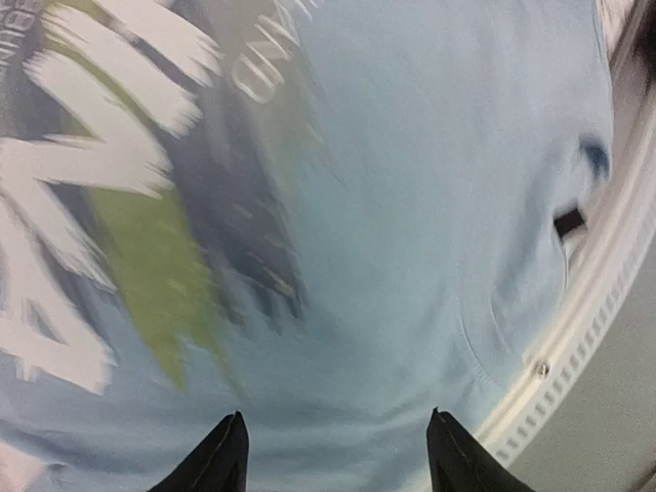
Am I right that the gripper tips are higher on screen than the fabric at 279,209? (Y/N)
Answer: N
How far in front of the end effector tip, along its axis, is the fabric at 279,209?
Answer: 7.9 cm
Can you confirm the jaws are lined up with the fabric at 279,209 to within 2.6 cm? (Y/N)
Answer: N
